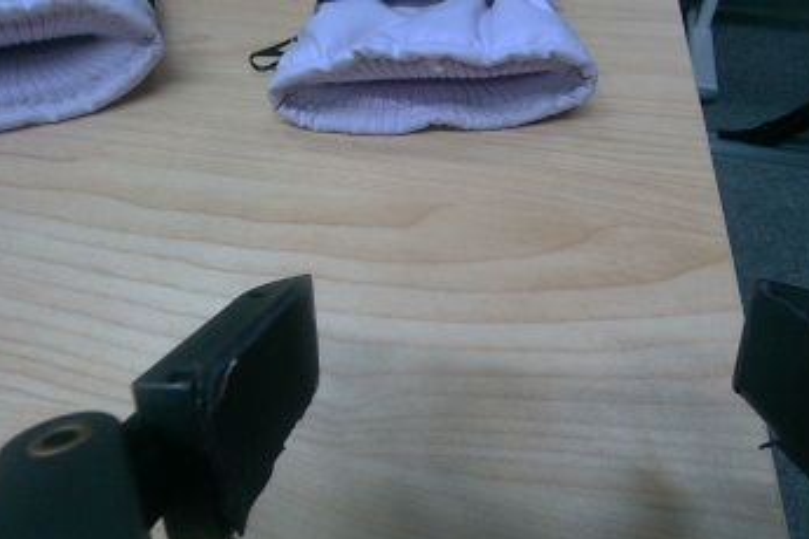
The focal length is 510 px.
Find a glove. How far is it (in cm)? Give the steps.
Pixel: (397, 66)
Endpoints: (277, 66), (594, 66)
Size in pixels = 594 − 277 = 317 px
True size ≈ 11.3 cm
Distance from the camera = focal length × true size ÷ size in pixels = 510 × 11.3 ÷ 317 = 18.2 cm
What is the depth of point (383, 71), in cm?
17.6
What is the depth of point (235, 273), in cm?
14.9
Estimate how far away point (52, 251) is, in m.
0.15
